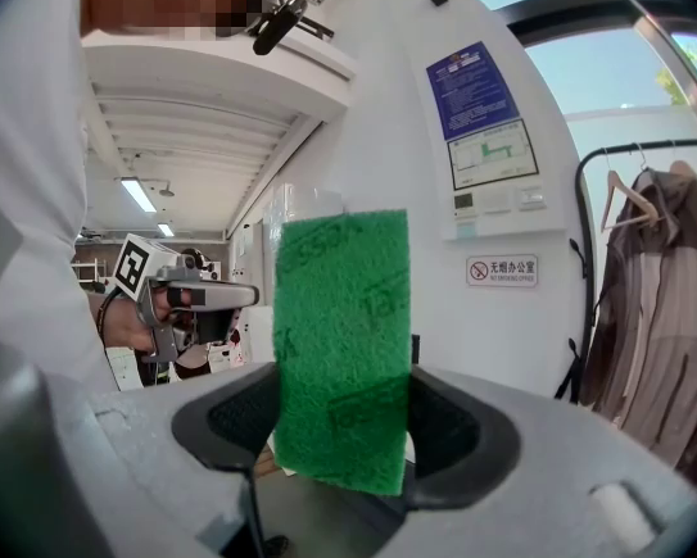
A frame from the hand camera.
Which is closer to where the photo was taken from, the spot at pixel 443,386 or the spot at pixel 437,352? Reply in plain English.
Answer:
The closer one is the spot at pixel 443,386.
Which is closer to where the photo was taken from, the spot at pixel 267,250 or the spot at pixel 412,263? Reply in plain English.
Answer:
The closer one is the spot at pixel 412,263.
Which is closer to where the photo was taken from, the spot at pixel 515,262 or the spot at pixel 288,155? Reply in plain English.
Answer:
The closer one is the spot at pixel 515,262.
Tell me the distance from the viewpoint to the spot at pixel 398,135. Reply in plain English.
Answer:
The depth is 84.0 cm.
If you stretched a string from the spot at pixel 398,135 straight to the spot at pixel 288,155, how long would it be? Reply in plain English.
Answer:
roughly 145.8 cm
